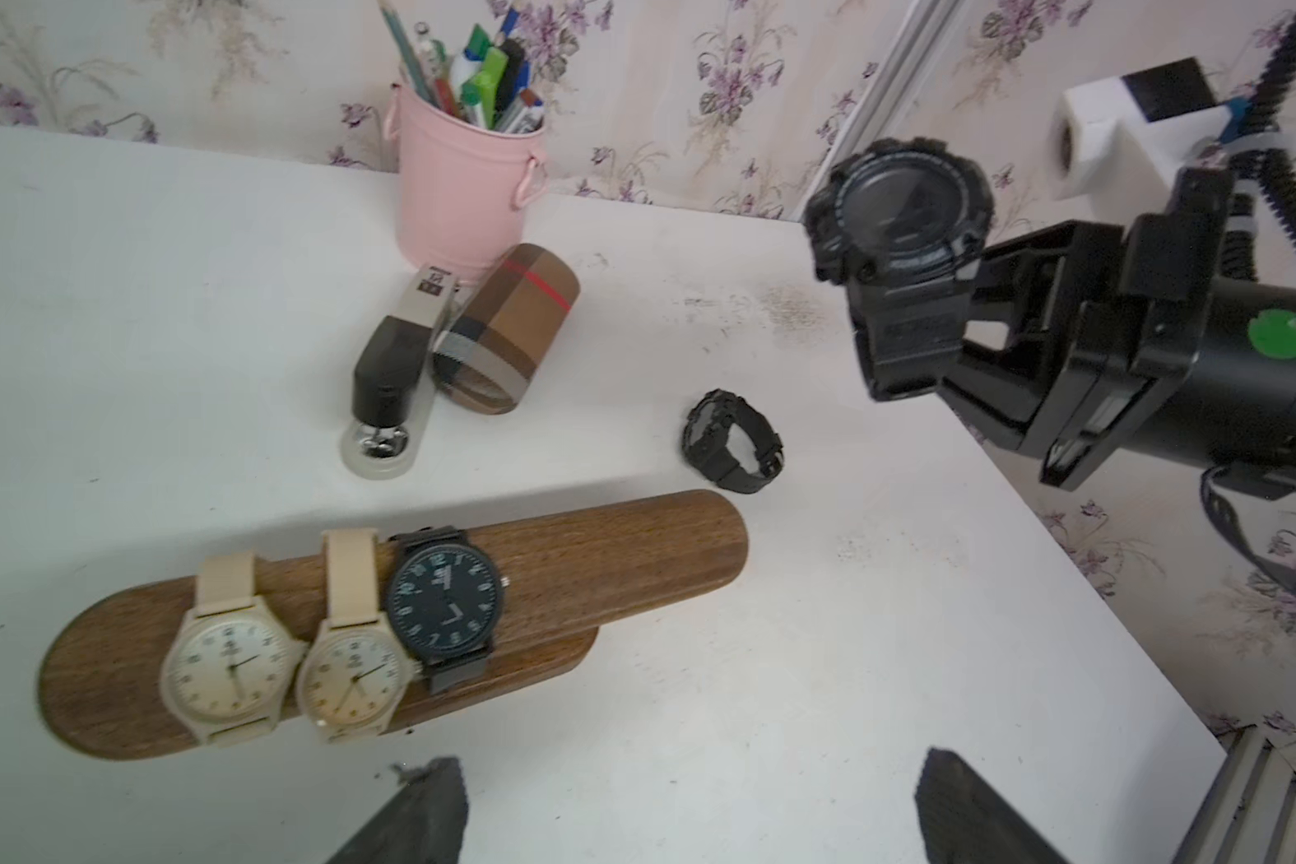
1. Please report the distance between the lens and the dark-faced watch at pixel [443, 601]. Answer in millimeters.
204
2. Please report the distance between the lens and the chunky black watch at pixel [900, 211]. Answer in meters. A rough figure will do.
0.16
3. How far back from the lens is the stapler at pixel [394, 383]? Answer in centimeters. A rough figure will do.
28
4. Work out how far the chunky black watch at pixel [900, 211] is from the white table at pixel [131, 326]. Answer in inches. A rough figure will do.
16
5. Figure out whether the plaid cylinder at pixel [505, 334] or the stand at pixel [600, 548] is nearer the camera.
stand
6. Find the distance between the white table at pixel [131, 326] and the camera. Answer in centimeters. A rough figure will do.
31
